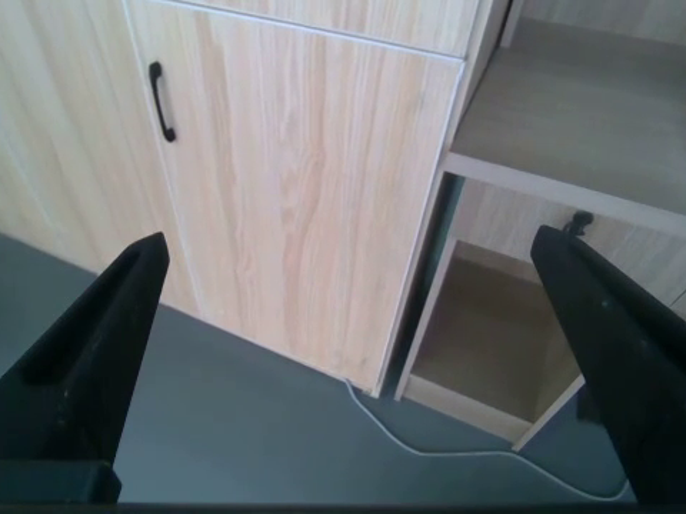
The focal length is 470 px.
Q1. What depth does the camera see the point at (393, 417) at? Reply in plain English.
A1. The camera is separated from the point at (393, 417) by 105.6 centimeters.

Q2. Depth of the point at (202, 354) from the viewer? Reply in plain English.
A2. The z-distance from the camera to the point at (202, 354) is 109.8 centimeters.

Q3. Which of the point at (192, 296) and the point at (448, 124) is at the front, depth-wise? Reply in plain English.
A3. Of the point at (192, 296) and the point at (448, 124), nearest the camera position is the point at (448, 124).

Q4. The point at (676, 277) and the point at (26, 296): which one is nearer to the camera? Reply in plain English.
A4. Looking at the point at (676, 277) and the point at (26, 296), the camera sits closer to the point at (676, 277).

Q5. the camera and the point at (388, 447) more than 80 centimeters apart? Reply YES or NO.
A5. YES.

